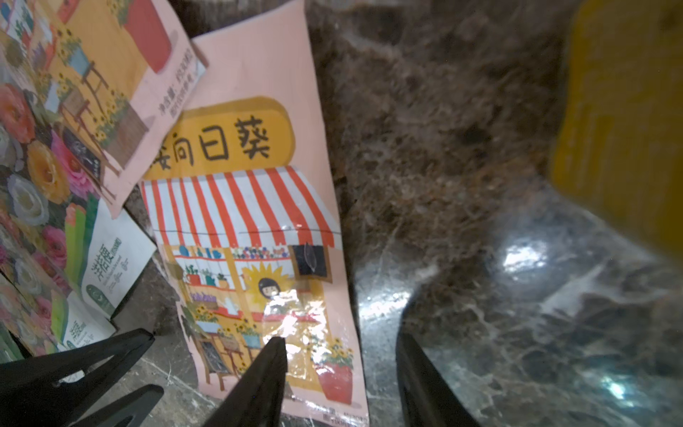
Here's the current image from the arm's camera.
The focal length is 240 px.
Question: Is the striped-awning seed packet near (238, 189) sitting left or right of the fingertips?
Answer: left

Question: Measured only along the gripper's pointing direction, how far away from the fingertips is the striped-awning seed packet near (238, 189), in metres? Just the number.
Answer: 0.028

